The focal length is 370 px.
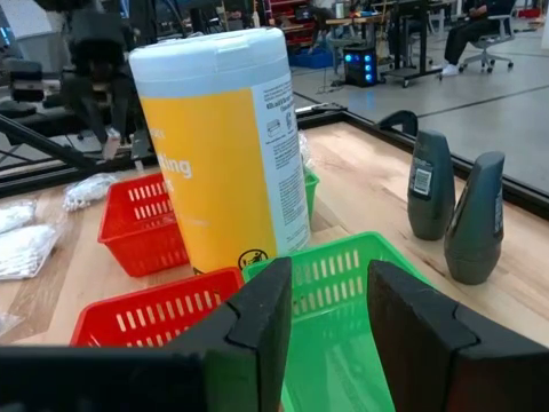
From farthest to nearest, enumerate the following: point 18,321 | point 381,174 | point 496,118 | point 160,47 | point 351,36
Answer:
point 351,36
point 496,118
point 381,174
point 18,321
point 160,47

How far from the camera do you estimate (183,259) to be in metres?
0.391

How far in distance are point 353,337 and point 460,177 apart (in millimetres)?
306

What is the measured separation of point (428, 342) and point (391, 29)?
505.8 centimetres

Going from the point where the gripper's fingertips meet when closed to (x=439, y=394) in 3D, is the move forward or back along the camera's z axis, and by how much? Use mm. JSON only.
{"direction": "back", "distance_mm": 46}

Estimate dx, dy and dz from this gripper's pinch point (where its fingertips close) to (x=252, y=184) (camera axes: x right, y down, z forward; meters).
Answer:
(-0.032, -0.034, 0.148)

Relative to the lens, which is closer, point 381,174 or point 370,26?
point 381,174

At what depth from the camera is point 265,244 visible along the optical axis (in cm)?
28.1

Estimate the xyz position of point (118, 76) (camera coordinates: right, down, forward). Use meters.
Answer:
(-0.185, -0.154, 0.449)

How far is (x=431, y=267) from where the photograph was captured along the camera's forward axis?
33.2 centimetres

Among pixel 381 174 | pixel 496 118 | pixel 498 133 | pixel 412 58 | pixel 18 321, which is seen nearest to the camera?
pixel 18 321

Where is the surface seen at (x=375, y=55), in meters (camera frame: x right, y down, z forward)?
(1.266, -1.876, 4.541)

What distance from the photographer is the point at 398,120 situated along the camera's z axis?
2.118ft

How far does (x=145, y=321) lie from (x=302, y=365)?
0.389 feet

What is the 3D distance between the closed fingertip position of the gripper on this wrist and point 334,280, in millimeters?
197

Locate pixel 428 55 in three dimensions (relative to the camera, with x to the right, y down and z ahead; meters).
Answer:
(2.094, -2.046, 4.900)

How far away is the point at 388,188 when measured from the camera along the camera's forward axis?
48.4 centimetres

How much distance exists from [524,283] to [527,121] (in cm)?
353.4

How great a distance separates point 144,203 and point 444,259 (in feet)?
1.196

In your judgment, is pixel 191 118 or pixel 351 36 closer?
pixel 191 118

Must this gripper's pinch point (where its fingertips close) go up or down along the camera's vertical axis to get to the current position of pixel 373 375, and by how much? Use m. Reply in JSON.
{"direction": "down", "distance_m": 0.095}

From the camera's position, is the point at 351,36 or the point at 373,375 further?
the point at 351,36

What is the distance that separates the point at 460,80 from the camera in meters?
4.586

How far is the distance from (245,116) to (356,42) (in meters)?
4.863

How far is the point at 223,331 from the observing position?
0.063 meters

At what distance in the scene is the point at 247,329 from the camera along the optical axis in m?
0.064

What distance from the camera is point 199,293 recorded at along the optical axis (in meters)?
0.279
